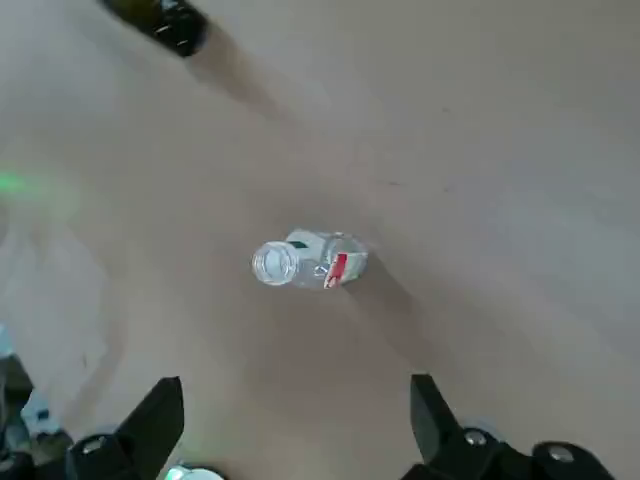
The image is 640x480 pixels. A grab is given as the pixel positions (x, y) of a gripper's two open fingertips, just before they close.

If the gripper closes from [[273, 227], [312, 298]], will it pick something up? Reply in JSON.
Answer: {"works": true}

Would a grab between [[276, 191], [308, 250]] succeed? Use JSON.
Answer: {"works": false, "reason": "finger_hits_object"}

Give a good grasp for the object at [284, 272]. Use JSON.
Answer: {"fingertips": [[293, 232], [294, 296]]}

